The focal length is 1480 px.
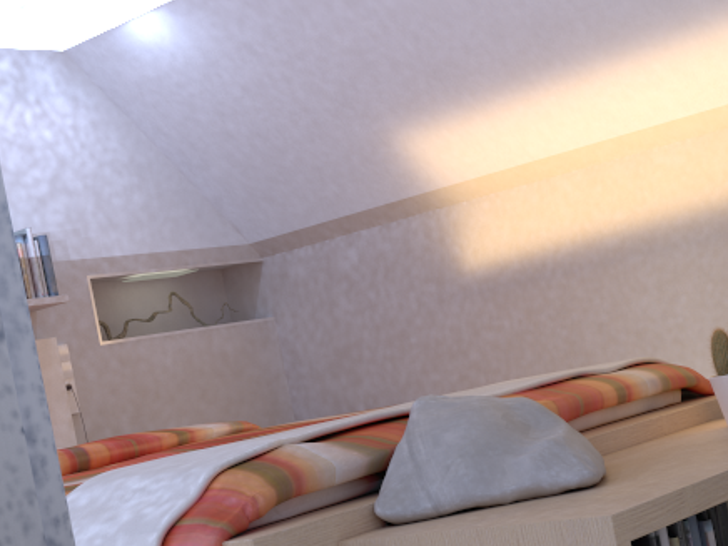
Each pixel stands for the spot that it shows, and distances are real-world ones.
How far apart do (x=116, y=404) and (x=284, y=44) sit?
167cm

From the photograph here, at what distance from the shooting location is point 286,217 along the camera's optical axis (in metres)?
6.78

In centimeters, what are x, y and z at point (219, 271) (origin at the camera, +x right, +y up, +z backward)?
(-70, 1, -728)

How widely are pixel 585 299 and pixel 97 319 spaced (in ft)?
6.74

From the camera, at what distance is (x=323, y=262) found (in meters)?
6.83

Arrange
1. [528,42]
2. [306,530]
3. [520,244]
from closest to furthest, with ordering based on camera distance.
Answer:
[306,530], [528,42], [520,244]

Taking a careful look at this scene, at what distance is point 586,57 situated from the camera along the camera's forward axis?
5.40m

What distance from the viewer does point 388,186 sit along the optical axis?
6351 mm

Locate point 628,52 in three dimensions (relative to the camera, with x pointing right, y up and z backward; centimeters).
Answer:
(95, 79, -531)

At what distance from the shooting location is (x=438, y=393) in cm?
643

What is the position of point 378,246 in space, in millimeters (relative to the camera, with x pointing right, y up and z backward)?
(65, 117, -6589)

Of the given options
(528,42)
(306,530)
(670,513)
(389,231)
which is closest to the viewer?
(670,513)

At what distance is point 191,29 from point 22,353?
198 inches

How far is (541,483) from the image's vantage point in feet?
9.45

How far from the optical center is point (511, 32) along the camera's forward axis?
545cm

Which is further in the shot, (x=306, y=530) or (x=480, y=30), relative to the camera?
(x=480, y=30)

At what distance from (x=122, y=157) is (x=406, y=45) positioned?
1.55m

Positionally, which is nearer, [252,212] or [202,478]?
[202,478]

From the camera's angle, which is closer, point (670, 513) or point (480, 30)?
point (670, 513)

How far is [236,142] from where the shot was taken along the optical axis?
21.4ft

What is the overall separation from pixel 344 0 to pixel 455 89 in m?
0.54

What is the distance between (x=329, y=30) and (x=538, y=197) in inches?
41.9

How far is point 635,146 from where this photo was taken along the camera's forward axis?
222 inches
